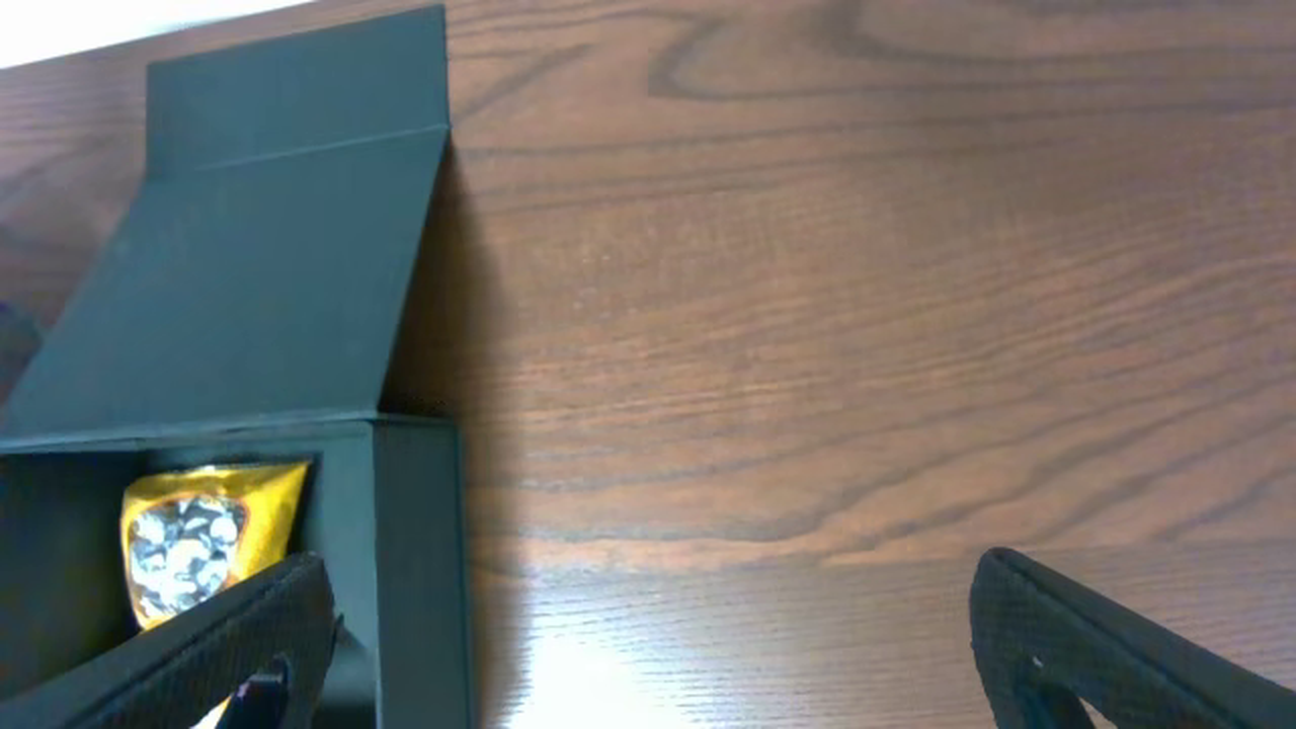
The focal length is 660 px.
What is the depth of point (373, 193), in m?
0.351
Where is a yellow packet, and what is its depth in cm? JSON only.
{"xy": [205, 515], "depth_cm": 33.2}
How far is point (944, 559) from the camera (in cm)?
30.4
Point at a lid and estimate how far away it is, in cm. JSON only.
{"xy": [227, 331], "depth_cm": 31.4}
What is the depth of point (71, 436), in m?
0.296
